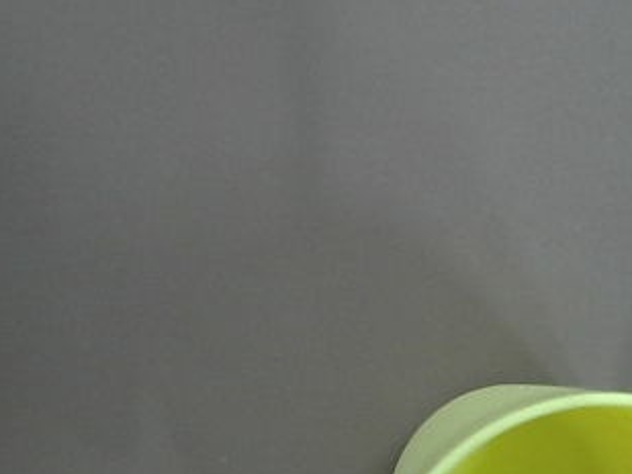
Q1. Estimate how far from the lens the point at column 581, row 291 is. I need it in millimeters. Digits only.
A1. 229

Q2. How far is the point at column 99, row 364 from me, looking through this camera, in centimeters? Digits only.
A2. 22.9

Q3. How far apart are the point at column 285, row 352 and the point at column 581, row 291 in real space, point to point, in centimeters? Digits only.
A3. 7.3

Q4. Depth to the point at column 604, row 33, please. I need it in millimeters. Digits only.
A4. 230

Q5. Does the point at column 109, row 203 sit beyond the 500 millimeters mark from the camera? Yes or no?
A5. No

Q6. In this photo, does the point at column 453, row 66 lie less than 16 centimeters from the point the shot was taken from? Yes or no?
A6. No

